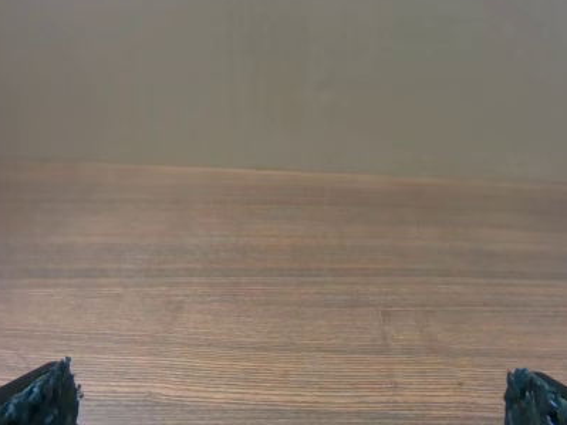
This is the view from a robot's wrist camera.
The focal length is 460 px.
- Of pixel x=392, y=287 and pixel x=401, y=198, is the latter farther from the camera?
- Yes.
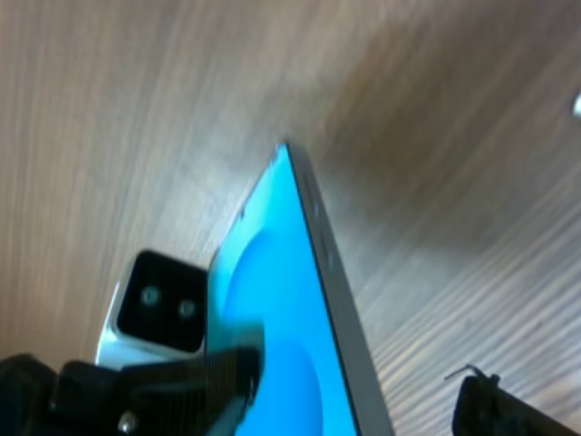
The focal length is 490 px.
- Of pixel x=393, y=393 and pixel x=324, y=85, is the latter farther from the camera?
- No.
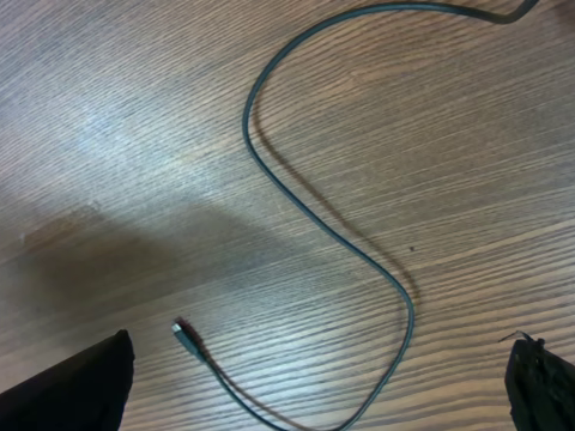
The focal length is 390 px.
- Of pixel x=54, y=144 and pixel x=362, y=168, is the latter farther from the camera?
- No.
